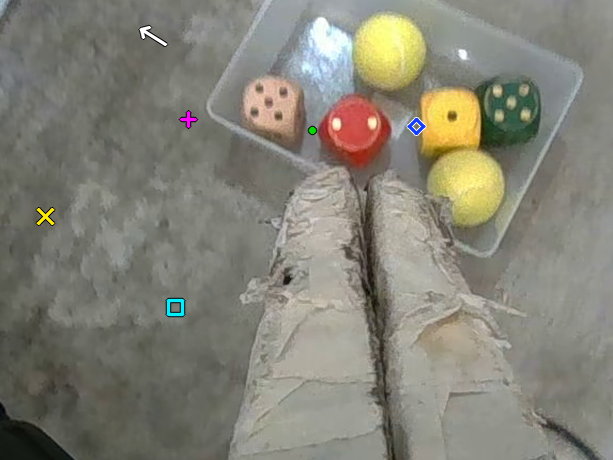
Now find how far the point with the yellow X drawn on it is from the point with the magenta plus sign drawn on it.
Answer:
My estimate is 162 millimeters.
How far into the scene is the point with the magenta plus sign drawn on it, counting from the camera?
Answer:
It's about 652 millimeters away.
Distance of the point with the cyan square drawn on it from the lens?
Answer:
Approximately 626 millimeters.
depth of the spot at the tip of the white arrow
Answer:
The spot at the tip of the white arrow sits about 668 millimeters away.
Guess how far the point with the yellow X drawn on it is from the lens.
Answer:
646 millimeters from the camera.
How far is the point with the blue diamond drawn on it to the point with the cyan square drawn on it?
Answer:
I'd say 274 millimeters.
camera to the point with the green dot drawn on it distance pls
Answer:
643 millimeters from the camera.
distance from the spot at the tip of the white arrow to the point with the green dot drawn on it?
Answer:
195 millimeters or so.
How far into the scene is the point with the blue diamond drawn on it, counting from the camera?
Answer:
The depth is 628 millimeters.
